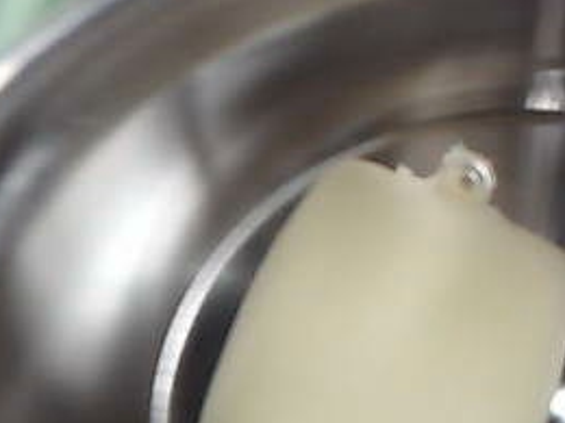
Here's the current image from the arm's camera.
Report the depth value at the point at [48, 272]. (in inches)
4.9 inches.

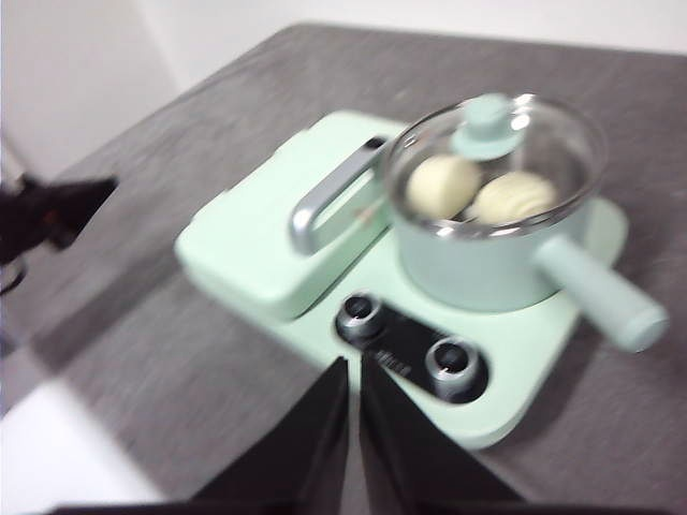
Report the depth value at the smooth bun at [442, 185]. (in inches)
15.2 inches.

